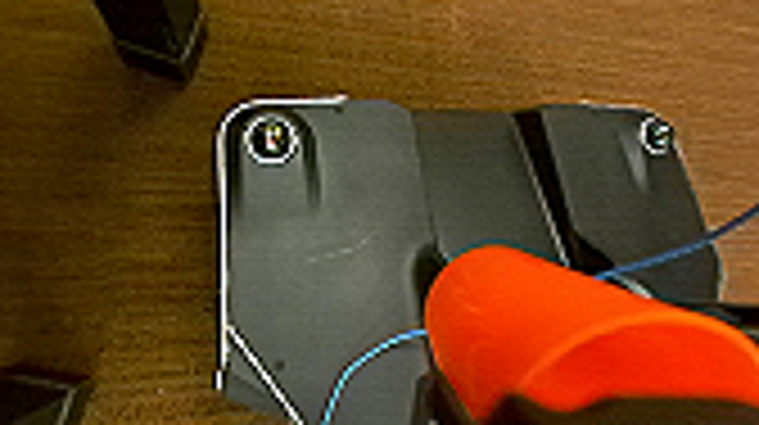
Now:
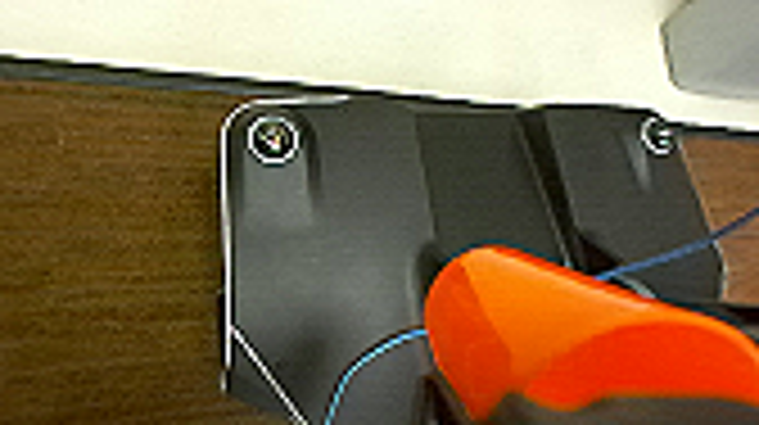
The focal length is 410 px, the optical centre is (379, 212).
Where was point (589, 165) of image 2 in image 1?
[586, 165]
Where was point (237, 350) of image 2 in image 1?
[232, 349]
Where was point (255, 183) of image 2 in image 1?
[252, 183]
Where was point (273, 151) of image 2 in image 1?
[269, 151]
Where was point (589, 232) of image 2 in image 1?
[586, 233]
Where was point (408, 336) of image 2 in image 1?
[407, 336]
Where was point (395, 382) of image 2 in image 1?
[392, 382]
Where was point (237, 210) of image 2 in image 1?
[233, 210]
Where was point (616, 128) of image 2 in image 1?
[614, 129]
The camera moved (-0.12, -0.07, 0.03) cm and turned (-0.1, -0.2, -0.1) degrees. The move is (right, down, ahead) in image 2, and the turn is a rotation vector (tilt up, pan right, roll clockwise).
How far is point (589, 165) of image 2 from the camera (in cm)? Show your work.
In image 1: (586, 165)
Lens distortion: small
Corrected for the turn = (586, 165) rotated by (0.1, 0.2, 0.1) degrees = (588, 165)
Disparity in x = 588 - 589 = -1 px, too small to triangulate
Depth ≈ 55.7 cm
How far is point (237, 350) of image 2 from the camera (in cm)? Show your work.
In image 1: (232, 349)
Lens distortion: small
Corrected for the turn = (232, 349) rotated by (0.1, 0.2, 0.1) degrees = (233, 348)
Disparity in x = 233 - 237 = -4 px, too small to triangulate
Depth ≈ 39.0 cm
